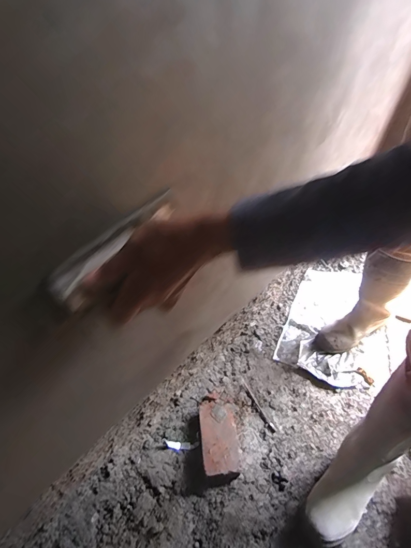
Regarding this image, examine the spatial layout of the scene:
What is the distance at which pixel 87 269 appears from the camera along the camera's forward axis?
0.341m

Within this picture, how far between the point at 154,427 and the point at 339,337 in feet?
1.892

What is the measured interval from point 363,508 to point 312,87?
0.818m

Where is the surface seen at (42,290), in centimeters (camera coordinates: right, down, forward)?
(-15.5, 1.6, 31.6)

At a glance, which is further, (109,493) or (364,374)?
(364,374)

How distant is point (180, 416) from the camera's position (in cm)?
87.7

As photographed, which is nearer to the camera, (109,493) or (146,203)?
(146,203)

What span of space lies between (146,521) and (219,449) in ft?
0.712

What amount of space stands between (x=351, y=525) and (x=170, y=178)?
77.2 centimetres

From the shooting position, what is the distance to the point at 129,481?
0.781 m

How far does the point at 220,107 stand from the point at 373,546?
2.895ft

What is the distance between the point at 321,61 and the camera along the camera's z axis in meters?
0.471

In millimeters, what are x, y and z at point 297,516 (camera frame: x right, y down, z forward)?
(204, 535, 733)

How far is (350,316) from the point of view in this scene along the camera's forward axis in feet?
3.358

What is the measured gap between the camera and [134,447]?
0.819m

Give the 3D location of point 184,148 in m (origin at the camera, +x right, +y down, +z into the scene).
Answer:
(-0.023, -0.135, 0.357)

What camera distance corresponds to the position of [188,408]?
88.8cm

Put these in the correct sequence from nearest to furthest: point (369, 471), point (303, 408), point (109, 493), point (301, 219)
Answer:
point (301, 219)
point (369, 471)
point (109, 493)
point (303, 408)

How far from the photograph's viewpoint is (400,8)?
0.557m

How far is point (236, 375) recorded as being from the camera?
0.963 metres

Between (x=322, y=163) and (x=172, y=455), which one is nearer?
(x=322, y=163)

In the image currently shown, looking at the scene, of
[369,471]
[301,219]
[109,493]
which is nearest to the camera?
[301,219]

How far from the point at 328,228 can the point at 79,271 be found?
25.0 cm
